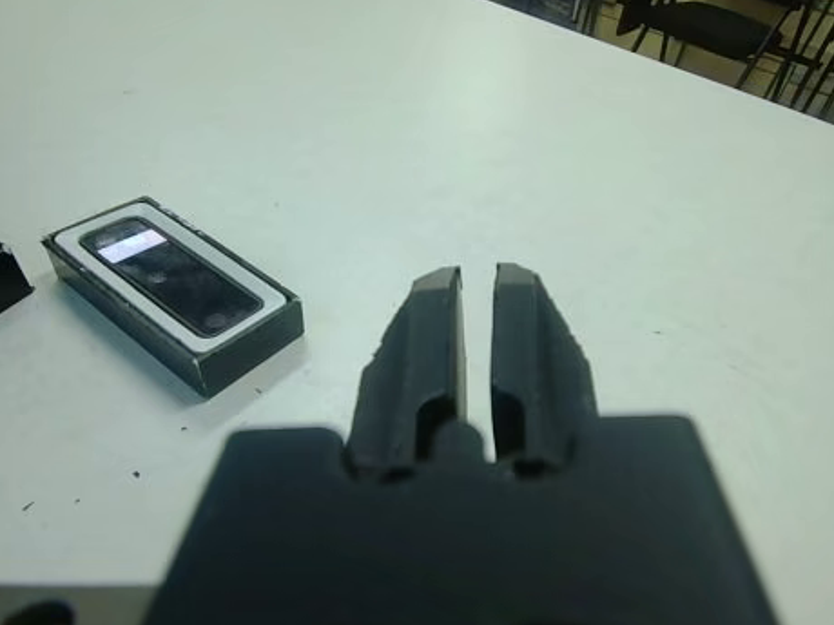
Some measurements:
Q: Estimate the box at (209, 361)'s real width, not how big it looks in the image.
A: 52 mm
